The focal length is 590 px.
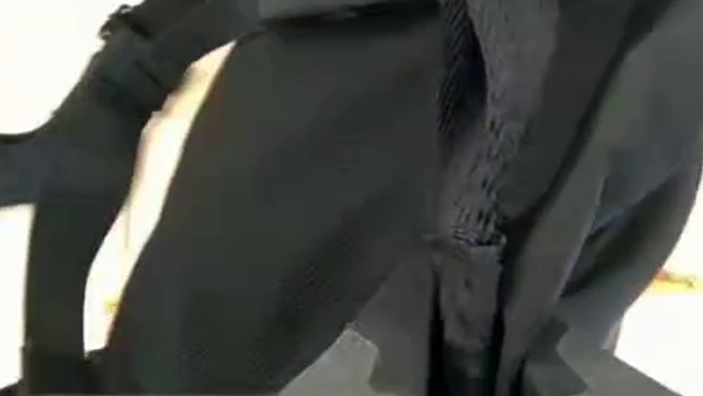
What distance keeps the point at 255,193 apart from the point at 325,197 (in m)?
0.04

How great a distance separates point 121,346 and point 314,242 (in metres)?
0.12

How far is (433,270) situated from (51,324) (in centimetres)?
28.5

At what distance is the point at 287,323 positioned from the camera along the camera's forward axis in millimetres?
253

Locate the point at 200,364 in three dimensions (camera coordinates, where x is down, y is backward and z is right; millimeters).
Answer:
(74, -266, -66)

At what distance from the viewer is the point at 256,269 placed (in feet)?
0.86

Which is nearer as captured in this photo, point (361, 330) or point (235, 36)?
point (361, 330)

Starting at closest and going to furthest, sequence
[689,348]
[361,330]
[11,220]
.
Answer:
[361,330]
[689,348]
[11,220]

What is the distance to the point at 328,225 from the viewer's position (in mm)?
251

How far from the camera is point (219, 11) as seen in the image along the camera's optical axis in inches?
11.75

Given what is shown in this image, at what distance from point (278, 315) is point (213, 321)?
0.110ft

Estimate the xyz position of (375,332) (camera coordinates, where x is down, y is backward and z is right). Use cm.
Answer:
(1.7, -7.3, 0.3)

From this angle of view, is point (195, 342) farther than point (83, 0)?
No

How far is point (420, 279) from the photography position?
0.297 feet

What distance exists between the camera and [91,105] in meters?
0.34

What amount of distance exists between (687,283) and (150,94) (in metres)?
0.29

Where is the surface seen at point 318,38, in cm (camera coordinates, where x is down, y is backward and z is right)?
(-7.3, -26.8, -1.5)

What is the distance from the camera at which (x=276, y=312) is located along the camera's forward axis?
0.26 m

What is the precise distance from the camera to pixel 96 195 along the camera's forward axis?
333 millimetres

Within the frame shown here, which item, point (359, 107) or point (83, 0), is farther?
point (83, 0)

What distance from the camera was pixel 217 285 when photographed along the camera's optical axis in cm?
27.0

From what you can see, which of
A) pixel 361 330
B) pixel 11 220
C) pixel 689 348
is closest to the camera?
pixel 361 330

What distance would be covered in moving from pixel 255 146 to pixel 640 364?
19.6cm
